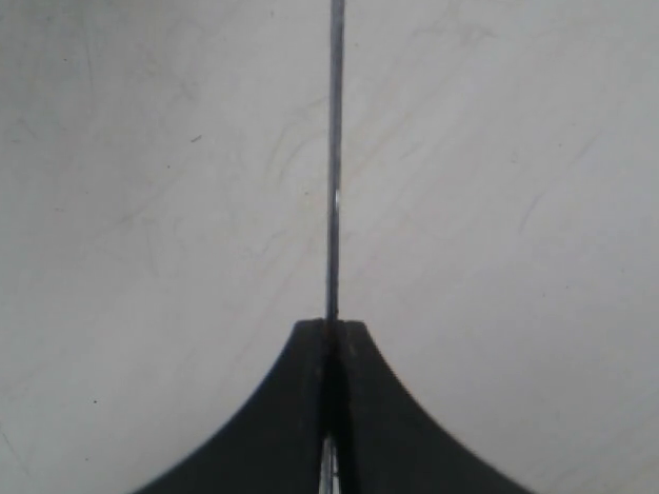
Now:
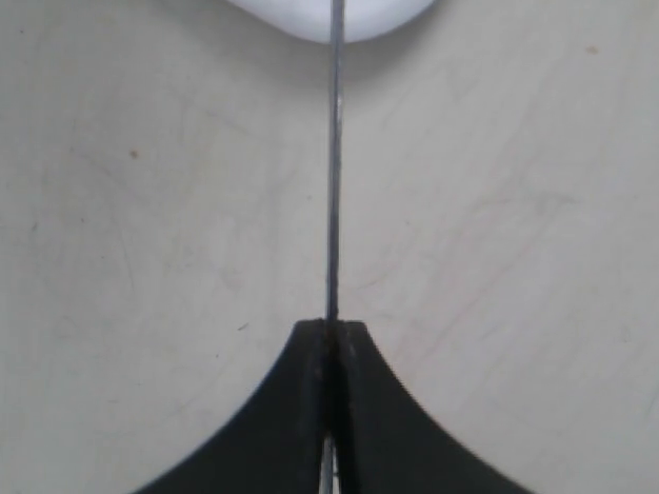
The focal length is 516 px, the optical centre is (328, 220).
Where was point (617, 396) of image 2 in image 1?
[501, 210]
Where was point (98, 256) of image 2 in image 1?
[60, 58]
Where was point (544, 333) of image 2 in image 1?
[453, 153]
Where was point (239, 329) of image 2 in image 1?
[192, 140]
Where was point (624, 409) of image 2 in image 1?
[505, 221]
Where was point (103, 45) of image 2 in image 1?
out of view
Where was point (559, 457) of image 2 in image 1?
[449, 263]
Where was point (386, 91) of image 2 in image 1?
out of view
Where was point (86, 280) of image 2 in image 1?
[46, 82]
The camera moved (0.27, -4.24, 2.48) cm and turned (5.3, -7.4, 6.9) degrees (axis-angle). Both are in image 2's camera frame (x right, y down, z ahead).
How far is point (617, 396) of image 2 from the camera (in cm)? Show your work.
Match in image 1: (501, 210)
Lens distortion: small
Without the rotation = (501, 210) rotated by (-5.3, 7.4, -6.9) degrees = (579, 232)
Shift in y = 232 - 396 = -164 px
Pixels from centre = 232 - 220 = 12 px
Depth = (focal length × move down - pixels from centre × move ahead) / shift = (516 × (-4.24) - 12 × 2.48) / (-164) = (-2187.84 - 29.76) / (-164) = -2217.6 / (-164) = 13.5 cm
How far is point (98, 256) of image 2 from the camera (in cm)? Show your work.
Match in image 1: (60, 58)
Lens distortion: small
Without the rotation = (60, 58) rotated by (-5.3, 7.4, -6.9) degrees = (131, 143)
Shift in y = 143 - 256 = -113 px
Pixels from centre = 143 - 220 = -77 px
Depth = (focal length × move down - pixels from centre × move ahead) / shift = (516 × (-4.24) - (-77) × 2.48) / (-113) = (-2187.84 - (-190.96)) / (-113) = -1996.88 / (-113) = 17.7 cm
